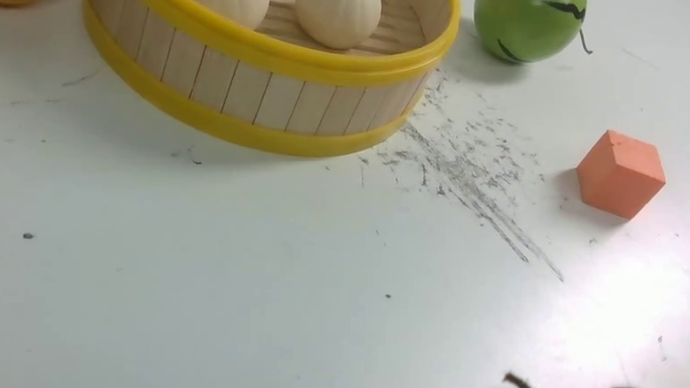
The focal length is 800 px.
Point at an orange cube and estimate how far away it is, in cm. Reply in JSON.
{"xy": [619, 169], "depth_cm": 48.7}
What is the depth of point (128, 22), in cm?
43.3
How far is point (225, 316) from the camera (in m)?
0.368
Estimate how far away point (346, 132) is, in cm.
45.5
